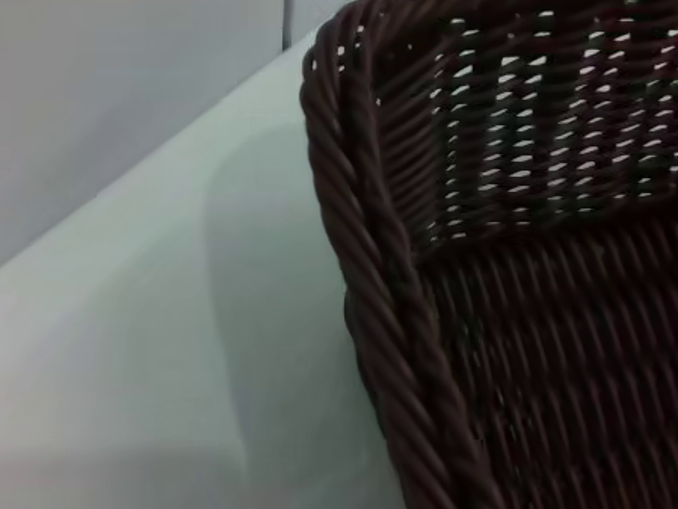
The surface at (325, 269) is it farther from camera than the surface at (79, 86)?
Yes
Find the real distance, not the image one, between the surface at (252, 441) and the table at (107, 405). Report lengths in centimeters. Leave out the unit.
5.2
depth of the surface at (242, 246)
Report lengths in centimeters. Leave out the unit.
34.7
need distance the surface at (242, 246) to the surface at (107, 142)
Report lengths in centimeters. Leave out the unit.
6.3
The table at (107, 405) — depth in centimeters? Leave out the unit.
31.7
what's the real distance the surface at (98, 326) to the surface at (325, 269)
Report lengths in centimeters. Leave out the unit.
8.7
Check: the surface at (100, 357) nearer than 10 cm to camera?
No
